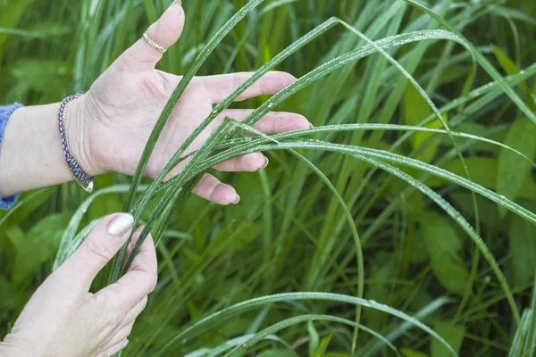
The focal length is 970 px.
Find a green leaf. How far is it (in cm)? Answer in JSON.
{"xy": [444, 253], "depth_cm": 75.8}
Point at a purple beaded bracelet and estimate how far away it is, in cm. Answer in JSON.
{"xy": [69, 157], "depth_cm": 70.6}
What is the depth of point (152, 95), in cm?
67.4
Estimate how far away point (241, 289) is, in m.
0.777
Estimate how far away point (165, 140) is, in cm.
67.3
